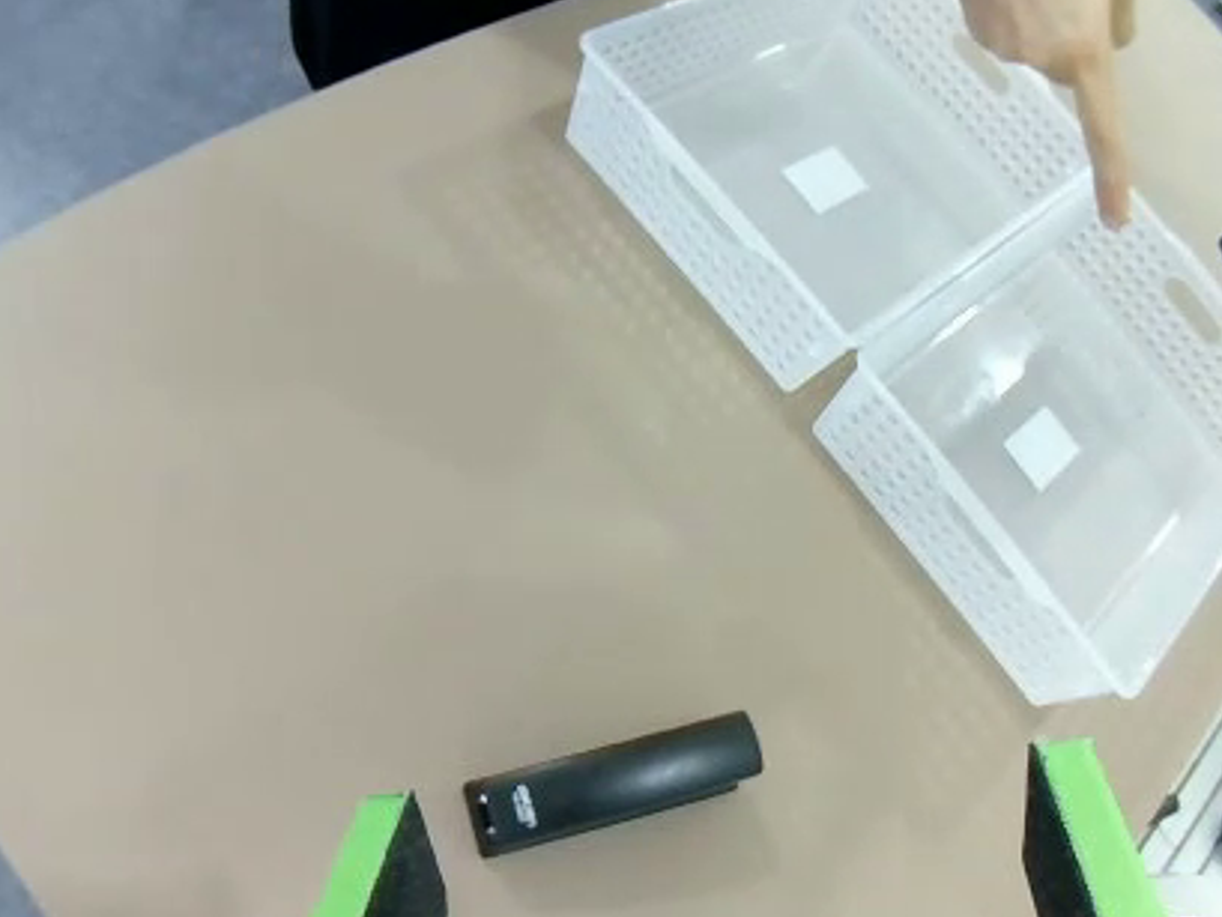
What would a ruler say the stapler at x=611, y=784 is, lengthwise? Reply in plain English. It measures roughly 11.9 cm.
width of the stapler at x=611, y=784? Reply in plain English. Looks like 3.1 cm.
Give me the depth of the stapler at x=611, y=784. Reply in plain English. The stapler at x=611, y=784 sits about 41.6 cm away.
